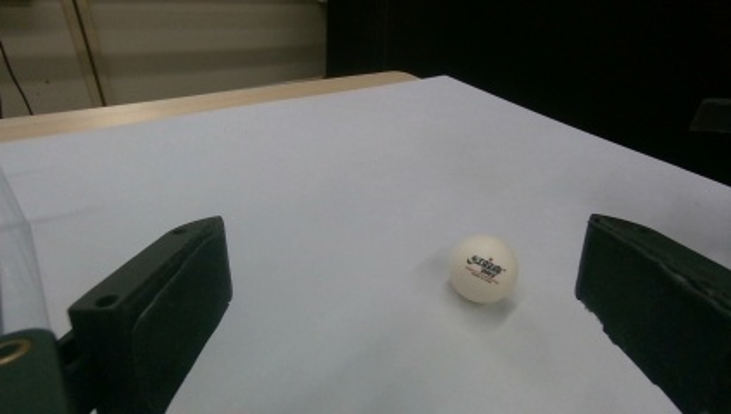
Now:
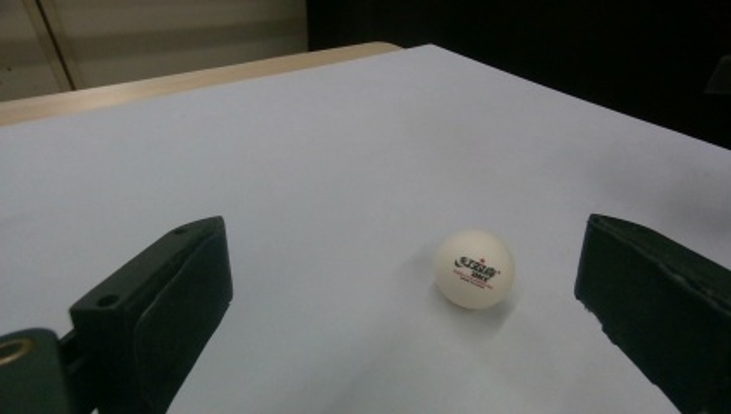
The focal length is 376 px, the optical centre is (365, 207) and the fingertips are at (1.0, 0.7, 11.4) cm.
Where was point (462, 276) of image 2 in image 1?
[473, 272]
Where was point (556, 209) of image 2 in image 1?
[557, 225]
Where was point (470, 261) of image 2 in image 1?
[480, 259]
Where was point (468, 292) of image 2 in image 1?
[477, 286]
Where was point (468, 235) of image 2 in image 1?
[478, 238]
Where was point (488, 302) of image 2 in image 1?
[495, 297]
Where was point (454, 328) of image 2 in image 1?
[463, 320]
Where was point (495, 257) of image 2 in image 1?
[502, 257]
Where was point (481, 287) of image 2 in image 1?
[489, 281]
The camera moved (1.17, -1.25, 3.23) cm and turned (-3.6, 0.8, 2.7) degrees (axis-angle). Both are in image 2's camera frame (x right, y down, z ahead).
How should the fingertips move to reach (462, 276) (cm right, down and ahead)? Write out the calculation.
Match in image 1: (473, 272)
Lens distortion: small
Without the rotation = (473, 272) rotated by (3.6, -0.8, -2.7) degrees = (469, 243)
Parallax in y = 243 - 276 = -33 px
Pixels from centre = 243 - 207 = 36 px
Depth = (focal length * move down - pixels from centre * move ahead) / parallax = (376 * (-1.25) - 36 * 3.23) / (-33) = (-470 - 116.28) / (-33) = -586.28 / (-33) = 17.8 cm
Right of the camera = (x - centre x) * depth / focal length = (462 - 365) * 17.8 / 376 = 4.6 cm
Down from the camera = (y - centre y) * depth / focal length = (276 - 207) * 17.8 / 376 = 3.3 cm
From the fingertips = (right, down, depth) - fingertips = (4.6, 3.3, 17.8) - (1.0, 0.7, 11.4) = (3.6, 2.6, 6.4) cm
Would closing now pinch that exact spot? no
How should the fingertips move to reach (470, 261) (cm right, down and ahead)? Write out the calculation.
Match in image 1: (480, 259)
Lens distortion: small
Without the rotation = (480, 259) rotated by (3.6, -0.8, -2.7) degrees = (475, 230)
Parallax in y = 230 - 261 = -31 px
Pixels from centre = 230 - 207 = 23 px
Depth = (focal length * move down - pixels from centre * move ahead) / parallax = (376 * (-1.25) - 23 * 3.23) / (-31) = (-470 - 74.29) / (-31) = -544.29 / (-31) = 17.6 cm
Right of the camera = (x - centre x) * depth / focal length = (470 - 365) * 17.6 / 376 = 4.9 cm
Down from the camera = (y - centre y) * depth / focal length = (261 - 207) * 17.6 / 376 = 2.5 cm
From the fingertips = (right, down, depth) - fingertips = (4.9, 2.5, 17.6) - (1.0, 0.7, 11.4) = (3.9, 1.8, 6.2) cm
Would closing now pinch that exact spot? no
